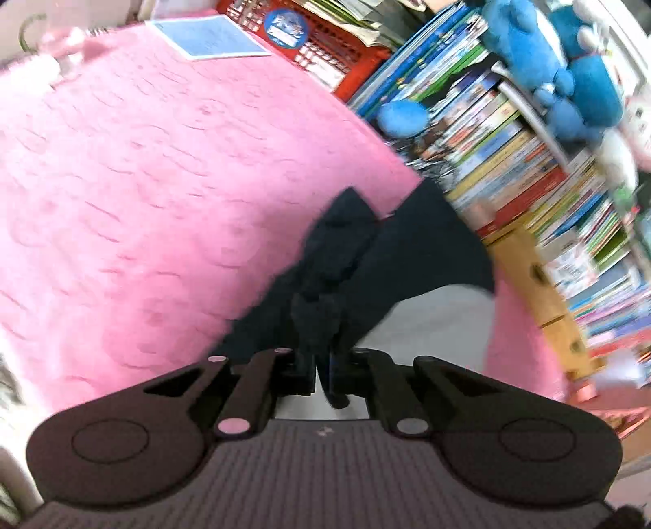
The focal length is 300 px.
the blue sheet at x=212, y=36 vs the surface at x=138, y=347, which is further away The blue sheet at x=212, y=36 is farther.
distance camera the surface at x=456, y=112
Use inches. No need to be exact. That's 19 in.
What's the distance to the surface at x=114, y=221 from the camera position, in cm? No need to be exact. It's 22 cm away.
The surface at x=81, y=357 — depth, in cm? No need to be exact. 17 cm from the camera.
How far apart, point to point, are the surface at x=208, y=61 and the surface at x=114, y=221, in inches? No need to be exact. Looks like 13 in.
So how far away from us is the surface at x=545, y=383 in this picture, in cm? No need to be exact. Close to 52 cm.
